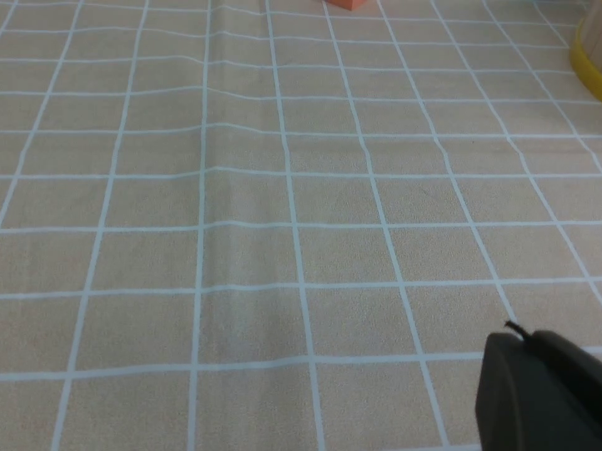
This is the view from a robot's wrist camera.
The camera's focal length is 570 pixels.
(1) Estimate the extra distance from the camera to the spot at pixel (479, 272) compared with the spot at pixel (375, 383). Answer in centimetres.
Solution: 5 cm
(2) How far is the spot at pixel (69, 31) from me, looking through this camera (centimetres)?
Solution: 41 cm
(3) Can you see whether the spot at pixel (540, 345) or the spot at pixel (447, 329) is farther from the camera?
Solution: the spot at pixel (447, 329)
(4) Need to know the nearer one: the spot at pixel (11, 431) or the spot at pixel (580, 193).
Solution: the spot at pixel (11, 431)
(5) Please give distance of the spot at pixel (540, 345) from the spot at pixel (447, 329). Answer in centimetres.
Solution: 15 cm
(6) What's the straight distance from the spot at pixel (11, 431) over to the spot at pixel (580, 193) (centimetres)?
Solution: 31 cm
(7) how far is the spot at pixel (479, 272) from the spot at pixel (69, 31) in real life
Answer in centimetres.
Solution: 33 cm
